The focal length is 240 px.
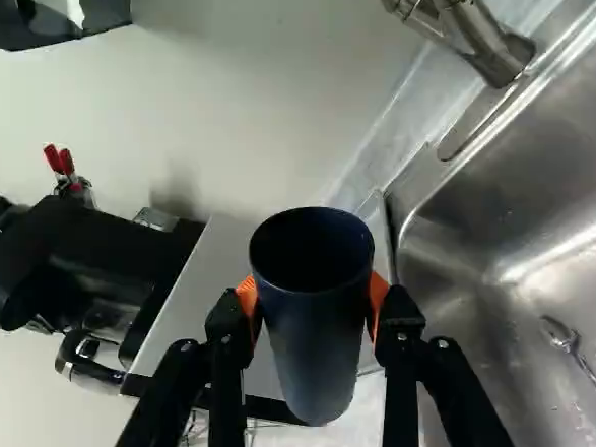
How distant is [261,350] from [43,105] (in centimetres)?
67.8

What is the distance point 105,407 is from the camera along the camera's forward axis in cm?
76.3

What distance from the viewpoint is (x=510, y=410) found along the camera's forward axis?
0.941 ft

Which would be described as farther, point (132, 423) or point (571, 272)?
point (571, 272)

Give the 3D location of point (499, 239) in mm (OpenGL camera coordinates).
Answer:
(331, -26, -379)

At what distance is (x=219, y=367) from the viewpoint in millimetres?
109

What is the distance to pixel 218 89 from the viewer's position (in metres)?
0.459

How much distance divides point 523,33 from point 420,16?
6.91 inches

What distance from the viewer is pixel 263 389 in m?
0.391

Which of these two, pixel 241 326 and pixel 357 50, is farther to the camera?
pixel 357 50

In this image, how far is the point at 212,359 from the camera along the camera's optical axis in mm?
114

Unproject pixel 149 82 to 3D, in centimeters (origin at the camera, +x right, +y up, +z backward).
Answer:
(-27.3, 25.9, -46.9)

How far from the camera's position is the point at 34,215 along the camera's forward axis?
1.546 feet

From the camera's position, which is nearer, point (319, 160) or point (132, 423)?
point (132, 423)

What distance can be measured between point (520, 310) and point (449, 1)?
1.366ft

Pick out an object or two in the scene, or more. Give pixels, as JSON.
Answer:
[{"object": "dark blue cup", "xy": [318, 361]}, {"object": "metal utensil", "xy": [587, 370]}]

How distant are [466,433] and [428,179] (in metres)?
0.366

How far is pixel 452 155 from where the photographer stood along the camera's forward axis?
341 mm
